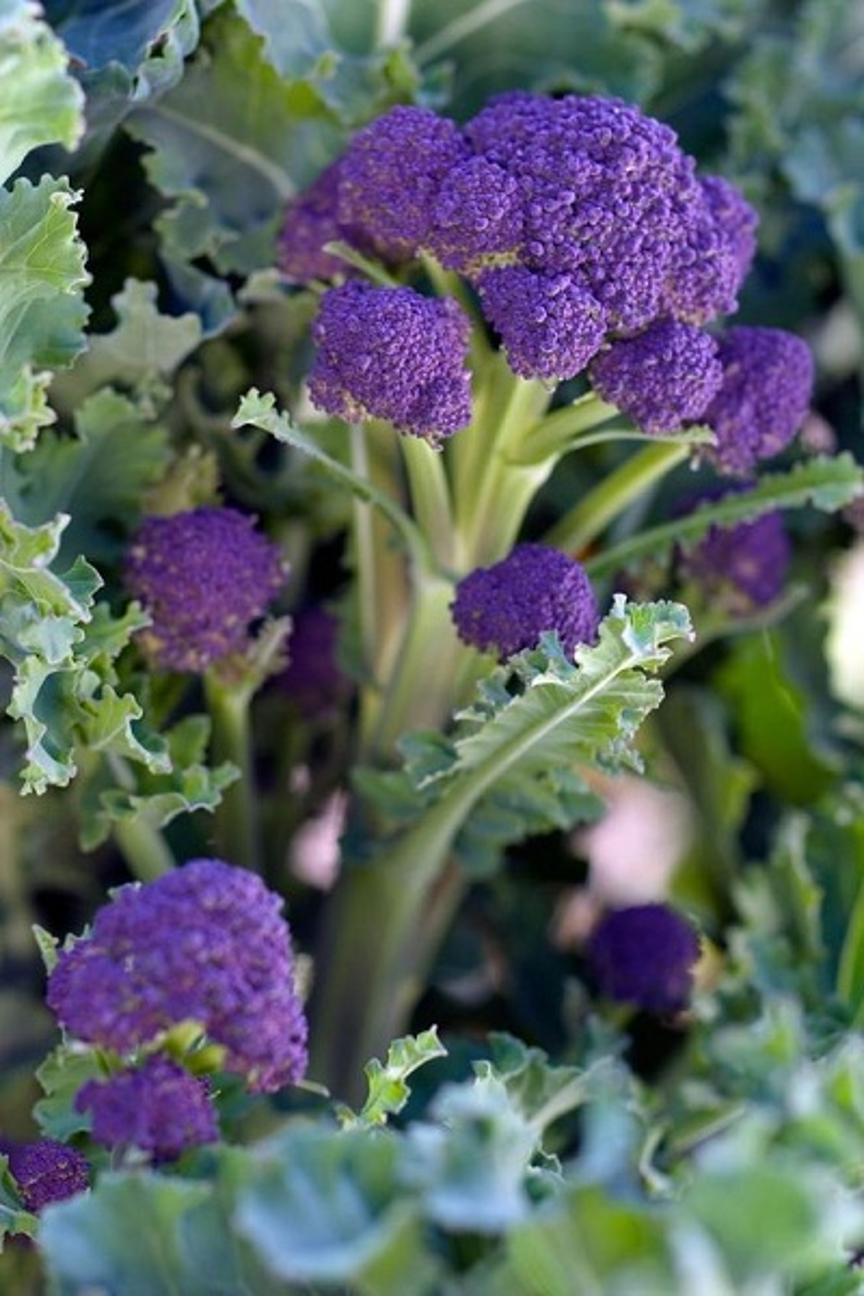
The spot at column 83, row 513 has a depth from the camera of 22.8 inches.
The actual distance between the green leaf at column 331, row 465 and the frilly leaf at column 532, row 741 is close to 2.7 inches.
The direct distance between the thick green stalk at column 240, row 754 and the small purple floret at column 189, row 973 works out to 5.4 inches.
The range from the camera to the green leaf at column 331, row 465 is 21.1 inches.
The direct distance between the spot at column 491, row 167 and the purple sprouting broccoli at column 536, row 221 works out to 0.6 inches.
Looking at the thick green stalk at column 240, row 754 and the small purple floret at column 189, row 973, the camera sits closer to the small purple floret.
